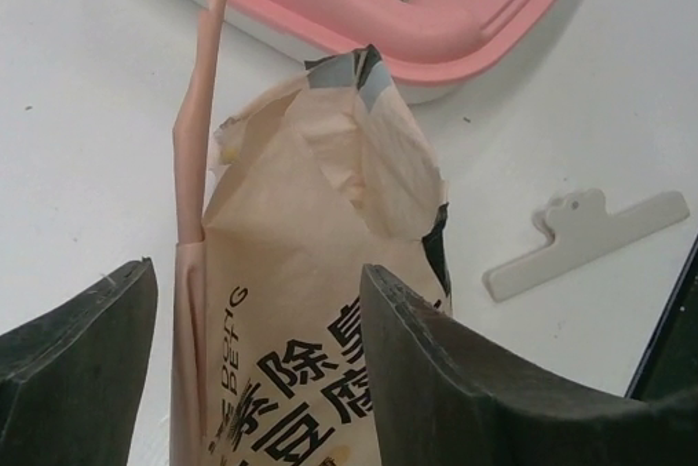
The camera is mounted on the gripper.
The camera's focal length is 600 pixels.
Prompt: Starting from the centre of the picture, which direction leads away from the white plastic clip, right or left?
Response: left

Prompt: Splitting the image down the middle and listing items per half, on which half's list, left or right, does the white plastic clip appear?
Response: right

